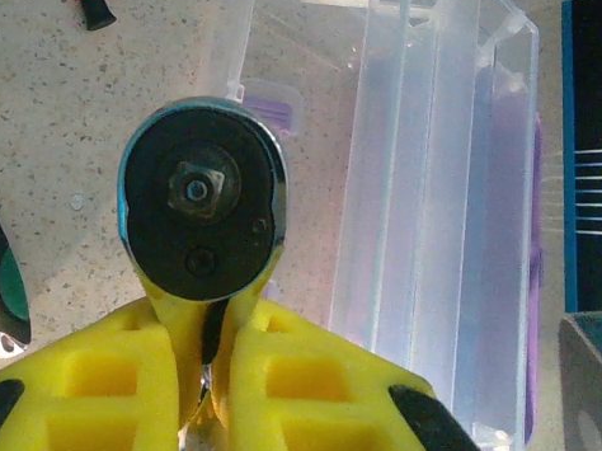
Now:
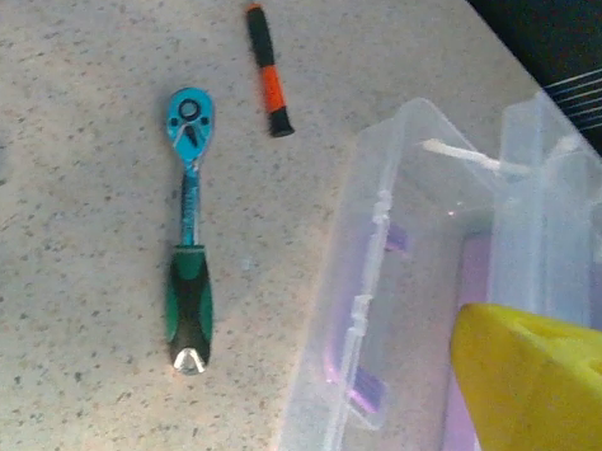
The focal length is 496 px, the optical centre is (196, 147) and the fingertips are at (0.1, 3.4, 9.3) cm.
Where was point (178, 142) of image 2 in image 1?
out of view
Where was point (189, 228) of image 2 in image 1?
out of view
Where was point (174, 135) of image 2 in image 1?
out of view
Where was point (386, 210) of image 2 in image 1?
[235, 103]
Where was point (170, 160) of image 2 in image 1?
out of view
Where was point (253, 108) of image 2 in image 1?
out of view
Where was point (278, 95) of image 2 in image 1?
out of view
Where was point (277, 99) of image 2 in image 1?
out of view
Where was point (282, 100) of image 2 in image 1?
out of view
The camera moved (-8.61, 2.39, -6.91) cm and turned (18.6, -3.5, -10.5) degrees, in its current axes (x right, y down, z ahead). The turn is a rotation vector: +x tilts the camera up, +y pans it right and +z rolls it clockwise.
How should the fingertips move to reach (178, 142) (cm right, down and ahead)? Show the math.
In image 1: out of view, so can't triangulate
Depth by eye ~ 27.5 cm
Right of the camera = (x - centre x) * depth / focal length = (178 - 196) * 27.5 / 496 = -1.0 cm
Down from the camera = (y - centre y) * depth / focal length = (142 - 147) * 27.5 / 496 = -0.3 cm
Offset = (right, down, depth) - fingertips = (-1.0, -0.3, 27.5) - (0.1, 3.4, 9.3) = (-1.1, -3.7, 18.2) cm
Would the fingertips close on that exact spot? no
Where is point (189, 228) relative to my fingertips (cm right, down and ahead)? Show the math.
In image 1: out of view, so can't triangulate
Depth by eye ~ 26.3 cm
Right of the camera = (x - centre x) * depth / focal length = (189 - 196) * 26.3 / 496 = -0.4 cm
Down from the camera = (y - centre y) * depth / focal length = (228 - 147) * 26.3 / 496 = 4.3 cm
Offset = (right, down, depth) - fingertips = (-0.4, 4.3, 26.3) - (0.1, 3.4, 9.3) = (-0.5, 0.9, 17.0) cm
Would the fingertips close on that exact spot? no
